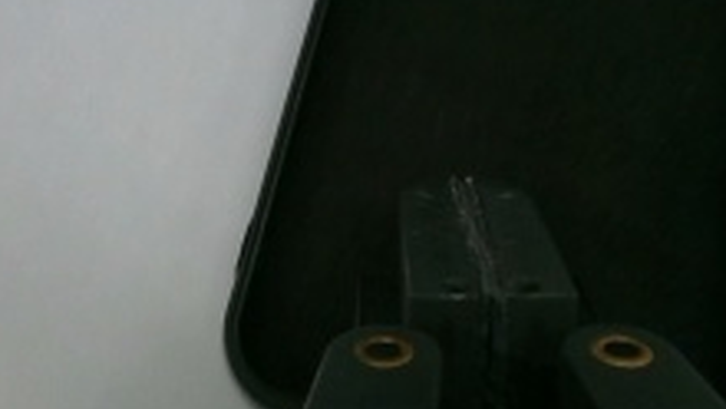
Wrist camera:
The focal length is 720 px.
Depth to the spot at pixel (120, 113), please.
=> 13 cm
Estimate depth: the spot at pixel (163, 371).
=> 12 cm
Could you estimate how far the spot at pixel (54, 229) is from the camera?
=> 13 cm
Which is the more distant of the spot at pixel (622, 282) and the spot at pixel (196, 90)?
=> the spot at pixel (196, 90)
